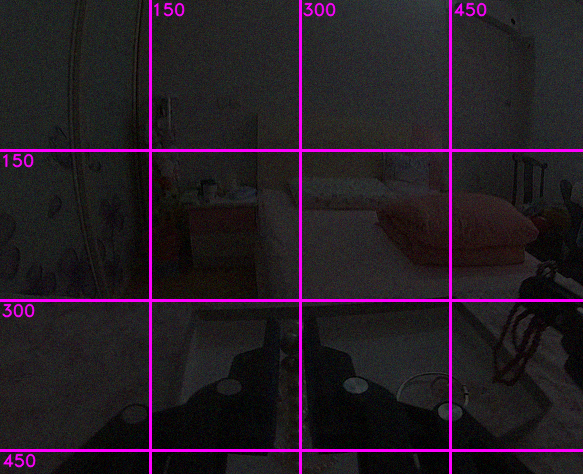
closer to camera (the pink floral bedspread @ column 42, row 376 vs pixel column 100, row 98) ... the pink floral bedspread @ column 42, row 376
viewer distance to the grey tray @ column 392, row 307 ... 0.35 m
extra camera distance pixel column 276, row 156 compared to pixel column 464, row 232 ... 0.99 m
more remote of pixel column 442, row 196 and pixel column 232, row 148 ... pixel column 232, row 148
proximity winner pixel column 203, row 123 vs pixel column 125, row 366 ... pixel column 125, row 366
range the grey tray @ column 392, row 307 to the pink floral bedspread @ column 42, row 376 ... 0.42 m
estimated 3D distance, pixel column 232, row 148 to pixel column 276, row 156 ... 0.33 m
